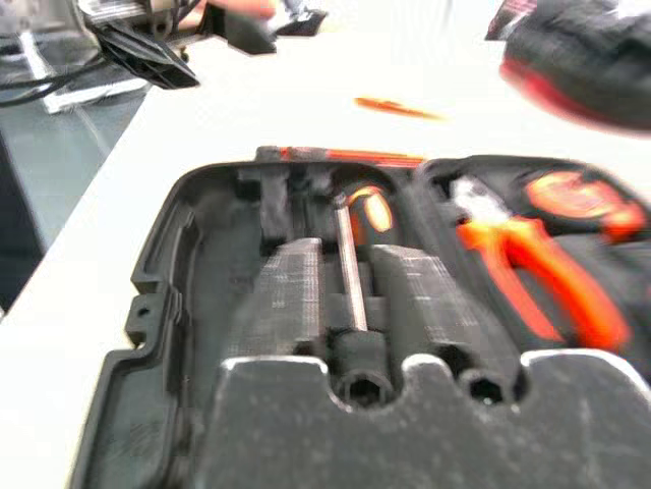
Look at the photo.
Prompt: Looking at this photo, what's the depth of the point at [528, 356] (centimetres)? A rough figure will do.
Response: 6 centimetres

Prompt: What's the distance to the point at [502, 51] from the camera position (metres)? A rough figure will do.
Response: 0.51 metres

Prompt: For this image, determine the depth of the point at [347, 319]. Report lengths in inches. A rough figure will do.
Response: 7 inches

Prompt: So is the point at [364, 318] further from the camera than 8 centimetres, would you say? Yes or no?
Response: yes

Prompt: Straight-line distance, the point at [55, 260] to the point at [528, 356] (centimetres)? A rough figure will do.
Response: 24 centimetres

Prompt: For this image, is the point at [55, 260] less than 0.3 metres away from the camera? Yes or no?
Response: yes

